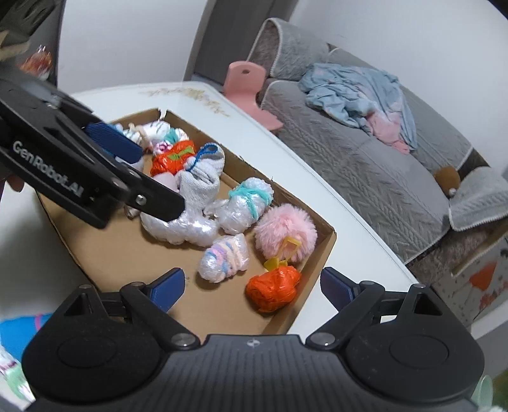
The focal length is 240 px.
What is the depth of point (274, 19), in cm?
96.9
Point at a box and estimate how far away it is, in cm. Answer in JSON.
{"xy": [117, 255], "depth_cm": 20.8}
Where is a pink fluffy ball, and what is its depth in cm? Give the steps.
Pixel: (284, 221)
Opposite edges: (254, 228), (316, 236)
Span in the image = sqrt((316 - 254)^2 + (236 - 228)^2) = 63 px
Actual span ≈ 6.9 cm
Distance = focal length * actual span / span in the image = 240 * 6.9 / 63 = 26.3 cm
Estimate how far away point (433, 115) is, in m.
1.064
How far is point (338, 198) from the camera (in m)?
0.419
